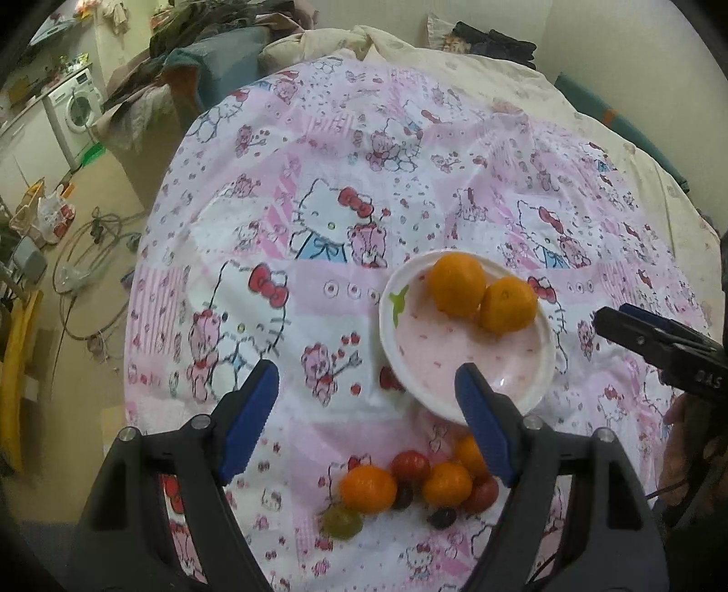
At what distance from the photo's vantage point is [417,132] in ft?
1.407

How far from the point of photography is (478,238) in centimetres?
34.9

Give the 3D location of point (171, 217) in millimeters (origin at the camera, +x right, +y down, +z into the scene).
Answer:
(-241, -92, 278)

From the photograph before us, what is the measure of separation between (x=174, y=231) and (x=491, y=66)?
1.339 m

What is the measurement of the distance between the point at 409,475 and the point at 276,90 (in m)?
0.545

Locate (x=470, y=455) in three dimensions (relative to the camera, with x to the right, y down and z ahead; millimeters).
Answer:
(84, 132, 188)

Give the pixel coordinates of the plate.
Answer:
(455, 364)

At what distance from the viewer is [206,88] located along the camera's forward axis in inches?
10.80

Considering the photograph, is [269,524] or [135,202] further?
[135,202]

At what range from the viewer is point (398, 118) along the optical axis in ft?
1.402

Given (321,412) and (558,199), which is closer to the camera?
(321,412)

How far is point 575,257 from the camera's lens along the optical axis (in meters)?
0.340

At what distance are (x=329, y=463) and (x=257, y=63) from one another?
2.584ft

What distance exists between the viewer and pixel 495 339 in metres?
0.279

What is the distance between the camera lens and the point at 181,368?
0.684ft

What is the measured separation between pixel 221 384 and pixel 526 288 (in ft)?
0.984

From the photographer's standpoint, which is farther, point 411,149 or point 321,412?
point 411,149

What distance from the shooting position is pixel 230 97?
1.010 feet
